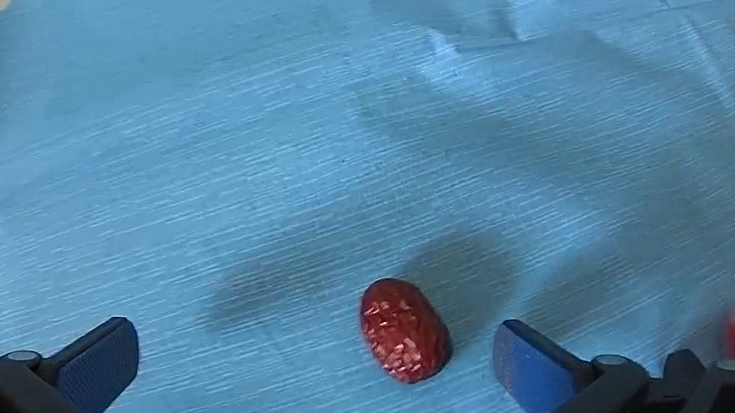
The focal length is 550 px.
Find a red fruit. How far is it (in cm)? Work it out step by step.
Location: (407, 336)
Edges: (371, 285), (433, 374)
Span in pixels = sqrt((433 - 371)**2 + (374 - 285)**2) = 108 px
Real span ~ 3.1 cm
Distance = focal length * real span / span in pixels = 550 * 3.1 / 108 = 15.8 cm
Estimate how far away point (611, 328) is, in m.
0.155
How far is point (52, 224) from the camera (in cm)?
18.6
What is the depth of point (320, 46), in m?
0.212
